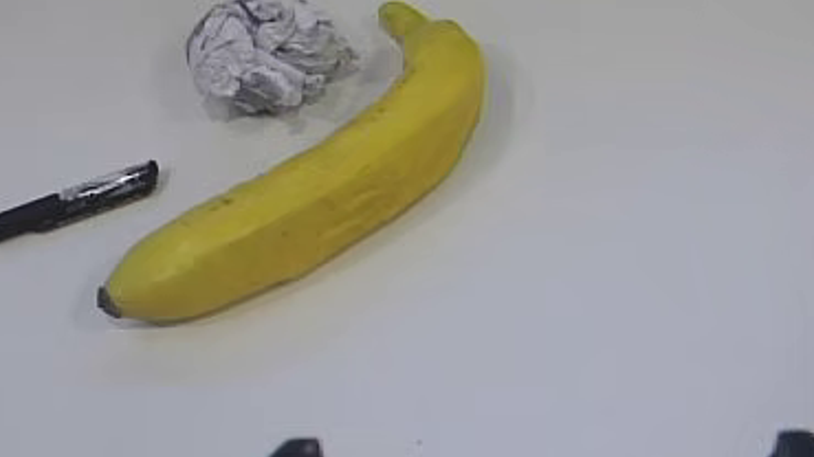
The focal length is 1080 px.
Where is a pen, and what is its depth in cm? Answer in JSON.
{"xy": [78, 203], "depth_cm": 43.0}
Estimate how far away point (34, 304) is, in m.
0.408
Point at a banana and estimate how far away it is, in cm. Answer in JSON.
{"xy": [278, 225], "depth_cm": 38.9}
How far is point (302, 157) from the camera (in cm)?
40.5
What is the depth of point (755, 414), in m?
0.373
